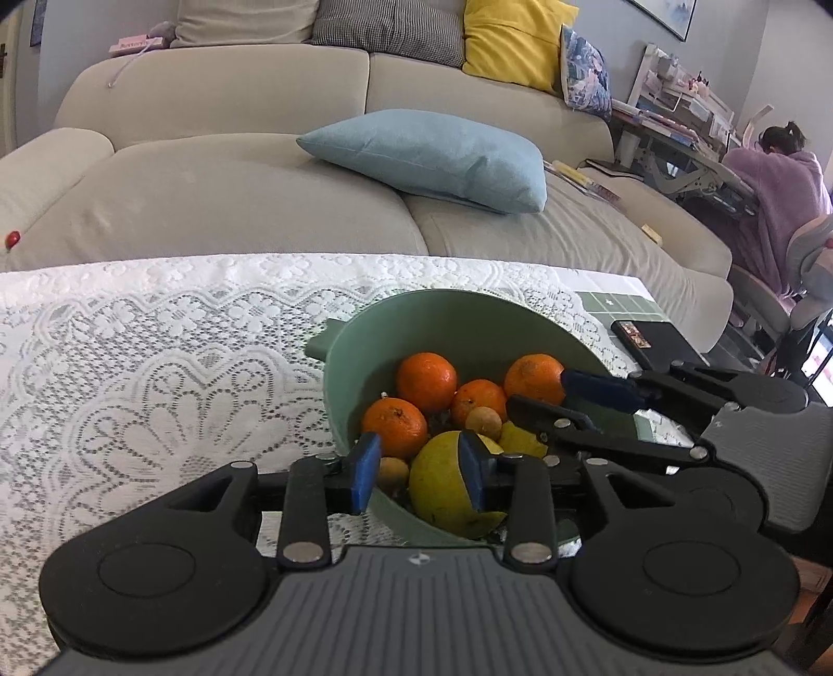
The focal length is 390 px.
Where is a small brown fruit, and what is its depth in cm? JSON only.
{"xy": [484, 421], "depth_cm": 24.6}
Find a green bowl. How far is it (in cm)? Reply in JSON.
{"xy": [481, 332], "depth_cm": 30.0}
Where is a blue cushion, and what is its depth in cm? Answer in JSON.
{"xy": [426, 153], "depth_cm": 59.7}
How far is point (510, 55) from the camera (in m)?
0.98
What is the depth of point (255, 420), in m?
0.26
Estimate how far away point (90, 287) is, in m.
0.31
